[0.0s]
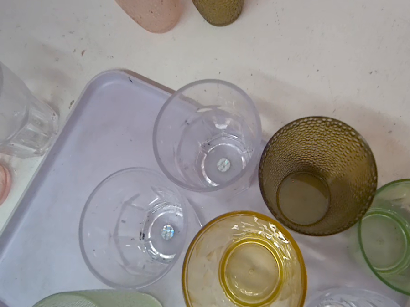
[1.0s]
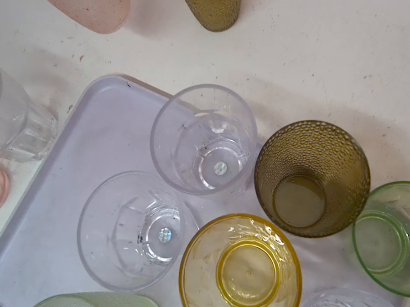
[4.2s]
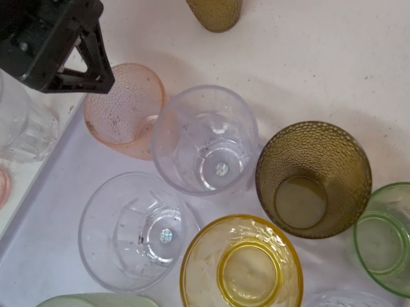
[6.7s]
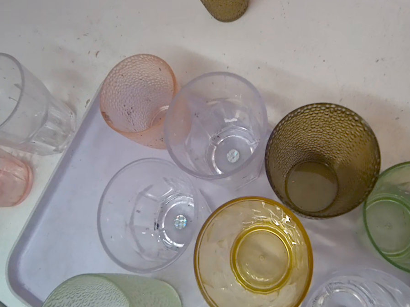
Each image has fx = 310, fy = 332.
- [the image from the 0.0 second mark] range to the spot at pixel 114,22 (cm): 40.4
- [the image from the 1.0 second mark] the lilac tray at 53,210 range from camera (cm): 34.7
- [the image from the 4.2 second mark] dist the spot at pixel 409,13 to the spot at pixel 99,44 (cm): 32.1
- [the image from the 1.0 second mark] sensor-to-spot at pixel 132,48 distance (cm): 39.3
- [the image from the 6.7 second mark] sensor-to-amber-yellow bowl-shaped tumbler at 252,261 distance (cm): 28.8
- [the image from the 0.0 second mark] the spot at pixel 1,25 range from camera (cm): 44.2
